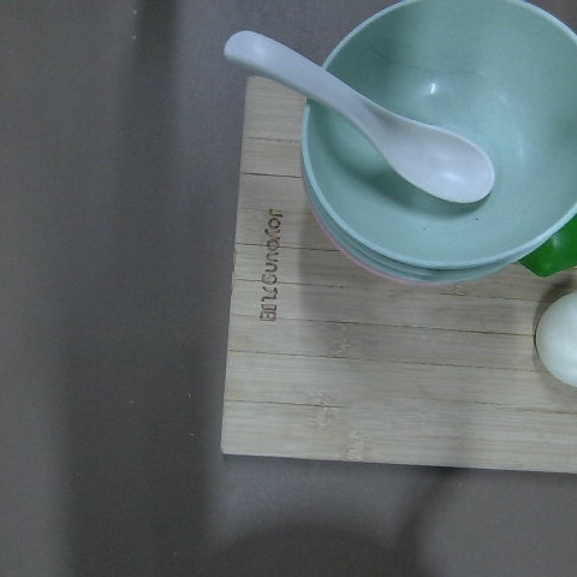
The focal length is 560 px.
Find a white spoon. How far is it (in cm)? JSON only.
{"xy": [435, 159], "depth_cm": 29.3}
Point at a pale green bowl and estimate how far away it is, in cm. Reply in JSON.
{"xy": [491, 71], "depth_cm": 28.8}
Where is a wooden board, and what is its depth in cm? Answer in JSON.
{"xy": [355, 366], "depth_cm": 35.4}
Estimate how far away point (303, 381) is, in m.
0.35
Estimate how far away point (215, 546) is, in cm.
35.6
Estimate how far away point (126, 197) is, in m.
0.36
